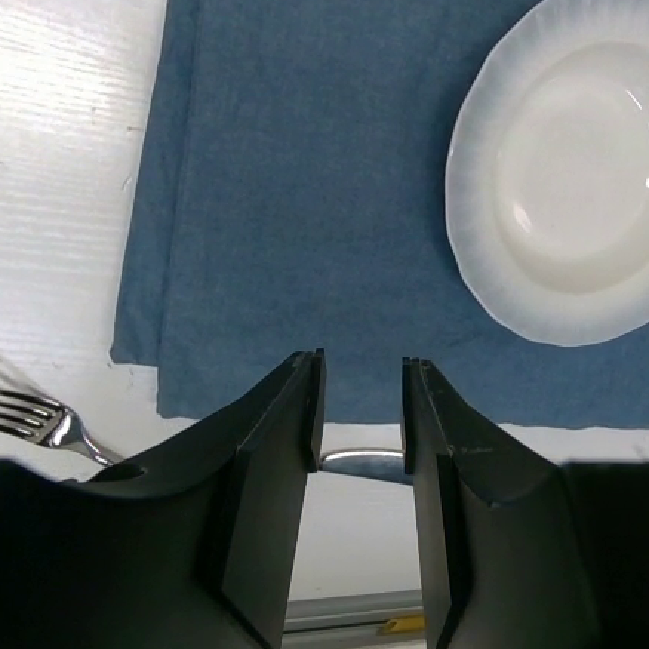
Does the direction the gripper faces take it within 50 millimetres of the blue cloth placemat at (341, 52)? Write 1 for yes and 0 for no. 1
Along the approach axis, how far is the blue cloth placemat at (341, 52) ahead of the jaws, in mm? Around 204 millimetres to go.
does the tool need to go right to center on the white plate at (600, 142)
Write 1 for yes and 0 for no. 1
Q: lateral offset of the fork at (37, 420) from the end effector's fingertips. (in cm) 17.7 centimetres left.
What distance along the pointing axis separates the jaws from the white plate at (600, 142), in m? 0.225 metres more.
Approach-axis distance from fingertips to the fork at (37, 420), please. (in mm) 63 millimetres forward.
